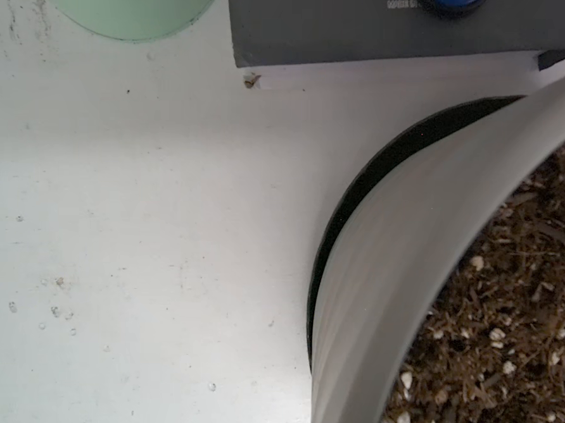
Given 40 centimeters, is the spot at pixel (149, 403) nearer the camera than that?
yes
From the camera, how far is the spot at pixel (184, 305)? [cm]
24.4 centimeters
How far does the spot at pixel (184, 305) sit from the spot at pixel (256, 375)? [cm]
5.5 centimeters
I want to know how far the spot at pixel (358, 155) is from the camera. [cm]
23.7 centimeters
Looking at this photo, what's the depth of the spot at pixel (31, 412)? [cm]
25.0 centimeters
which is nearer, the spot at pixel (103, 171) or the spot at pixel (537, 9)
the spot at pixel (537, 9)
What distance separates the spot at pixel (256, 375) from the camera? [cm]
24.3 centimeters
